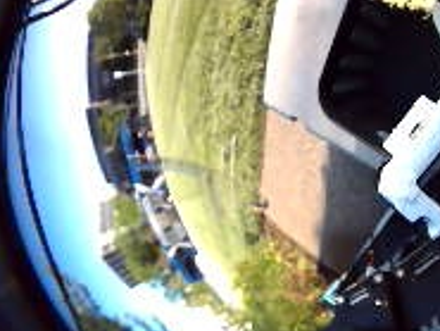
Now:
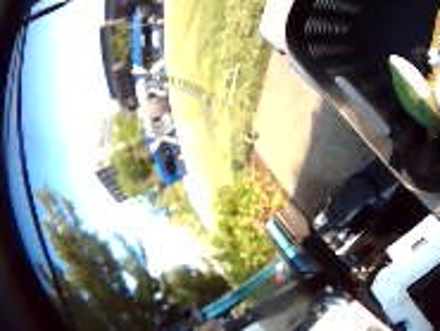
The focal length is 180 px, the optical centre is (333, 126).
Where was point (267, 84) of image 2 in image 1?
[268, 150]
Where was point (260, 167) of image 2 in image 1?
[277, 235]
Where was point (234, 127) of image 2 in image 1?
[240, 199]
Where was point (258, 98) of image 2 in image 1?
[260, 166]
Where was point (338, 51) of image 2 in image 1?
[360, 104]
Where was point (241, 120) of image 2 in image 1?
[246, 191]
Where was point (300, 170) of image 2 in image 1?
[322, 228]
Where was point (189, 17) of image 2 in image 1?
[173, 95]
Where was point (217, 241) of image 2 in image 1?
[248, 319]
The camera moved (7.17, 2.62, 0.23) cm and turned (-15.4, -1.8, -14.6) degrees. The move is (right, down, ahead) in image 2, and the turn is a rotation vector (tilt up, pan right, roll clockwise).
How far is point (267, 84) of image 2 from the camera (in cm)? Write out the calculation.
Match in image 1: (268, 150)
Lens distortion: small
Without the rotation = (268, 150) rotated by (15.4, 1.8, 14.6) degrees = (276, 85)
Parallax in x = 276 − 267 = 9 px, too small to triangulate
Estimated depth ≈ 150.4 cm
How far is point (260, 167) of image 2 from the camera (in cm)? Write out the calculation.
Match in image 1: (277, 235)
Lens distortion: too large to triangulate
Estimated depth ≈ 210.6 cm
